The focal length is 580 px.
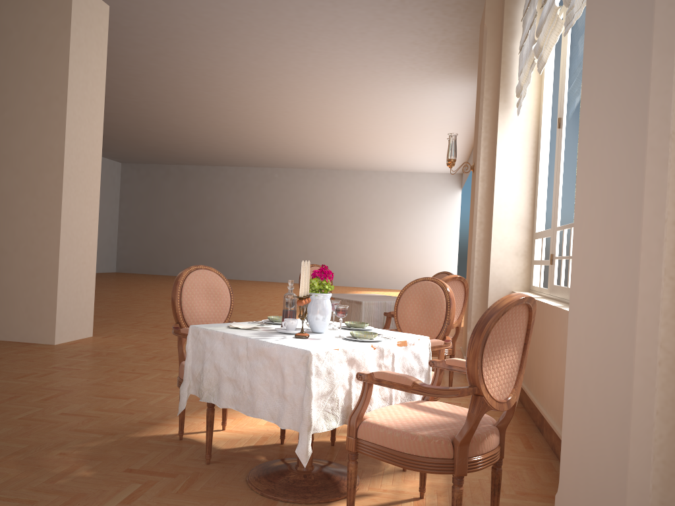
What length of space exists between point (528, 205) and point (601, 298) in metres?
3.97

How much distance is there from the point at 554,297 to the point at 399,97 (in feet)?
24.3

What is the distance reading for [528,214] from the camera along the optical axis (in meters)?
5.12

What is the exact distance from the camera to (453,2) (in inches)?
264

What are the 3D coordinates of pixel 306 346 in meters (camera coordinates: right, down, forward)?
(-0.12, 0.32, 2.20)

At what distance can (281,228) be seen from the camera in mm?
20439

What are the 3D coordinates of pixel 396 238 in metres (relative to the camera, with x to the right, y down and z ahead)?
(2.00, -0.74, 19.84)

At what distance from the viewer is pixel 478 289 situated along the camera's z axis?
5363 mm

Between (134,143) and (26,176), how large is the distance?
1190cm

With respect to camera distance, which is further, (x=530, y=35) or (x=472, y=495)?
(x=530, y=35)

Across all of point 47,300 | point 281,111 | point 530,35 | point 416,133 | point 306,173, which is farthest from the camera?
point 306,173

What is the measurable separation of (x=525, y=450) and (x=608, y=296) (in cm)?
223

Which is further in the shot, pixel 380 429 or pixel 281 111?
pixel 281 111

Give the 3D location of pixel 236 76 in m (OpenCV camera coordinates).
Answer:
(-1.71, -3.14, 9.97)

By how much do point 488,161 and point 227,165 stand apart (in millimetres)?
16286

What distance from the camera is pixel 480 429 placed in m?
2.08

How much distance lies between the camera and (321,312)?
2542 mm

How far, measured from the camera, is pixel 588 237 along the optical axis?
1.47 meters

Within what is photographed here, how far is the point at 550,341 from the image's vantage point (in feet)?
11.4

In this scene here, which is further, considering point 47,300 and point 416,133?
point 416,133

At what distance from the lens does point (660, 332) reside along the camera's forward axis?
107 centimetres

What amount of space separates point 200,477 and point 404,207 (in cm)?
1764

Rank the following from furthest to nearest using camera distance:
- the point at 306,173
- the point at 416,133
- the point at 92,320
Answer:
the point at 306,173 → the point at 416,133 → the point at 92,320
